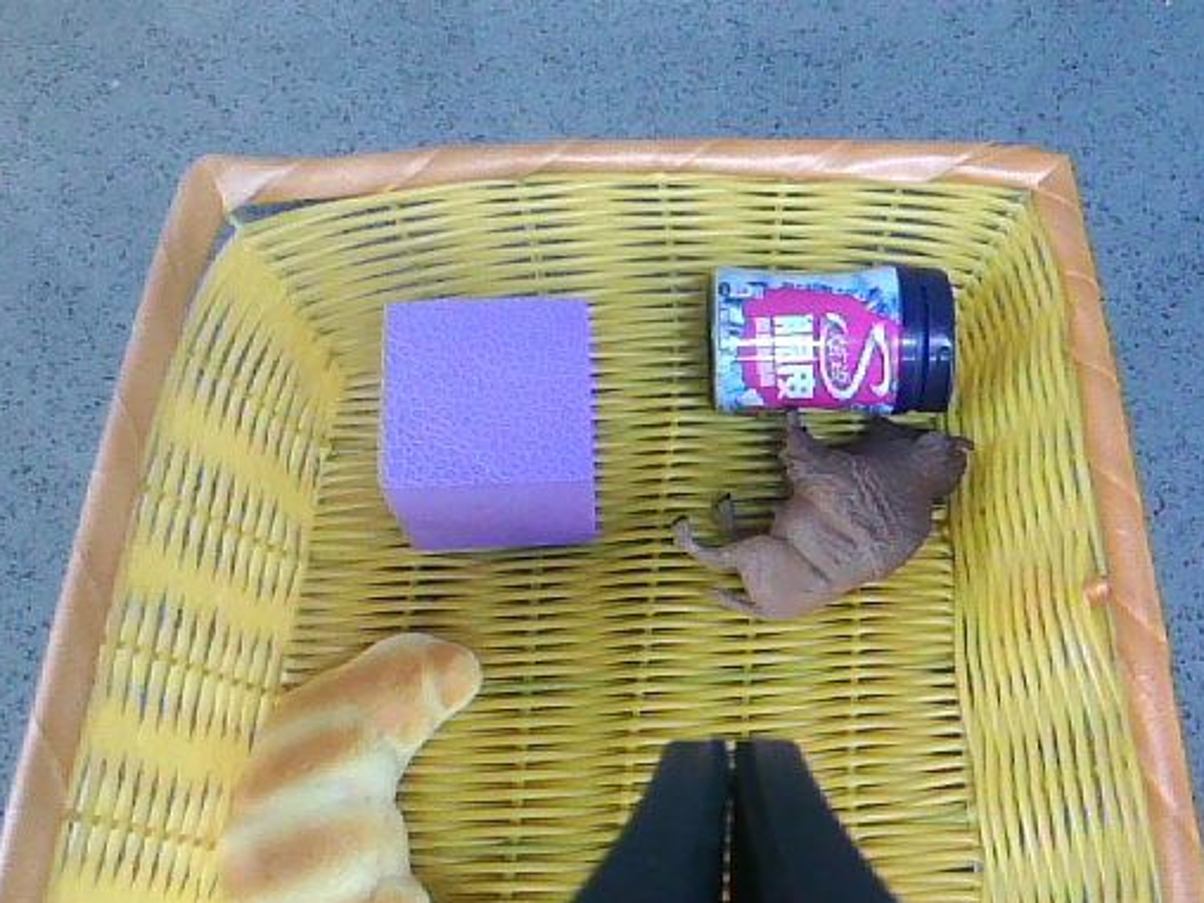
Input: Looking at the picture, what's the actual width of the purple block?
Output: Approx. 0.060 m
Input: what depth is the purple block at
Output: Approx. 0.340 m
